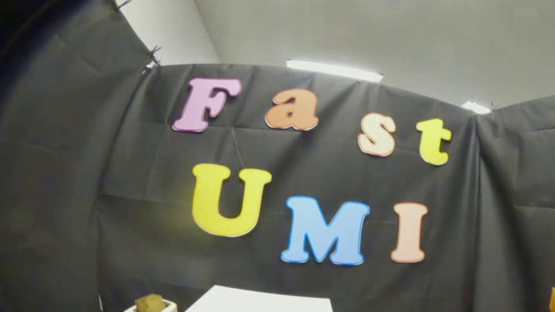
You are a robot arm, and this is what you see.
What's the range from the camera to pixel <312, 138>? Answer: Roughly 1.263 m.
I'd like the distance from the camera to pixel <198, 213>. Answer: Roughly 1.116 m.
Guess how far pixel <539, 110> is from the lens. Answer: Roughly 0.759 m.
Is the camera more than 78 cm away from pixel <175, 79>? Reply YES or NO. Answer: YES.
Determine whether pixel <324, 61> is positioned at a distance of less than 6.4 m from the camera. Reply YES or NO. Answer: YES.
